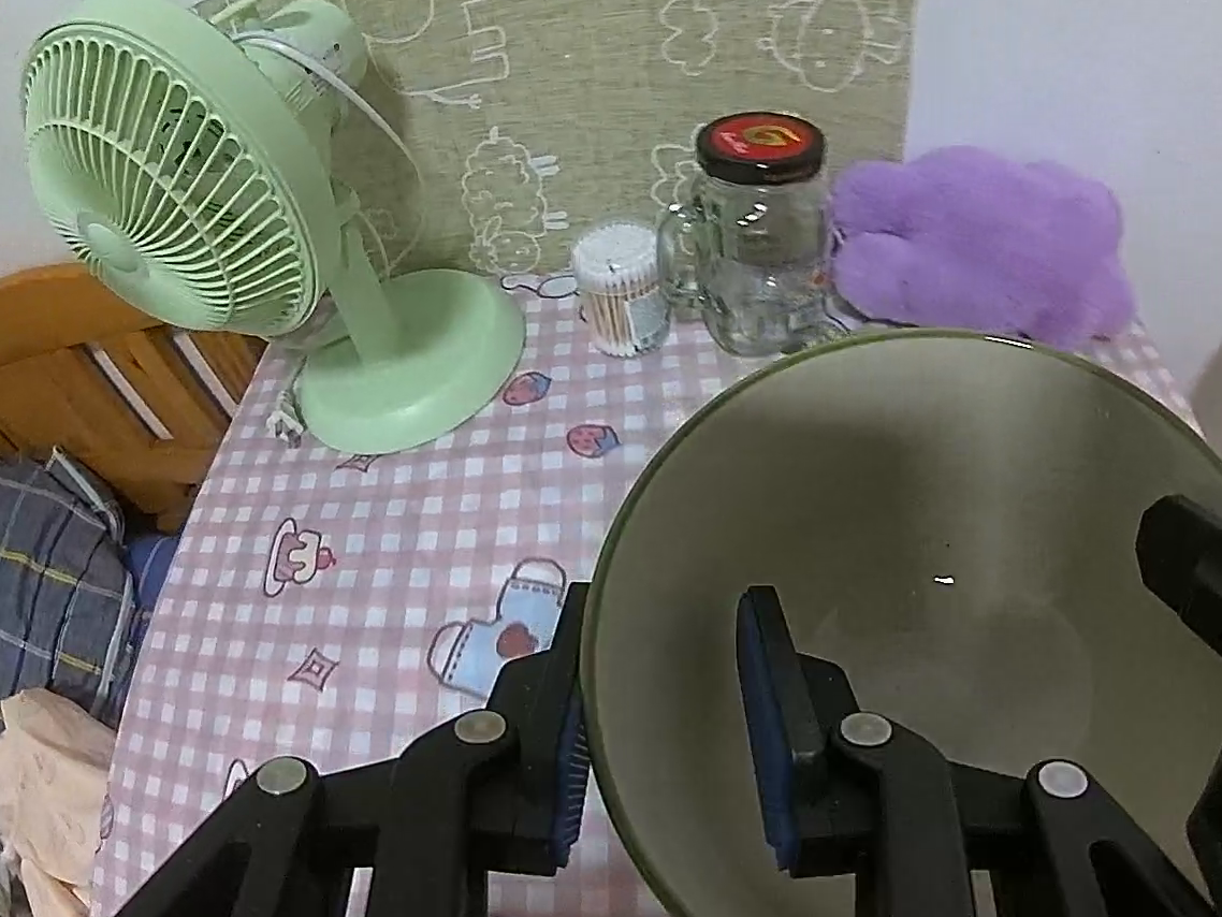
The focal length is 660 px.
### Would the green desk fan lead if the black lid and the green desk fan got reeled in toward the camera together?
yes

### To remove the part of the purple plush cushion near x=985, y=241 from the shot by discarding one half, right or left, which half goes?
right

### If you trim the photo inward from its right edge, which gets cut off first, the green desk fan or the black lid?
the black lid

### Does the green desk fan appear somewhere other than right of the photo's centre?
yes

